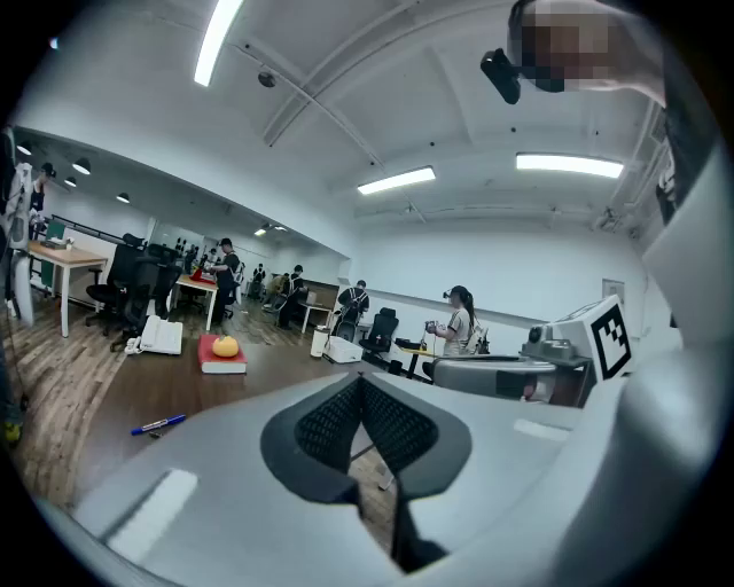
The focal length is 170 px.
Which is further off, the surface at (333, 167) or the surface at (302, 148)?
The surface at (333, 167).
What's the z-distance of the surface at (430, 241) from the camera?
3.25 m.
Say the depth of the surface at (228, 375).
0.50 m.
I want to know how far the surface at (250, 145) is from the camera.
2.14 m.
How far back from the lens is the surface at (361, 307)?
3.07 m.
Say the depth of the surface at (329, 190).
3.53 m.
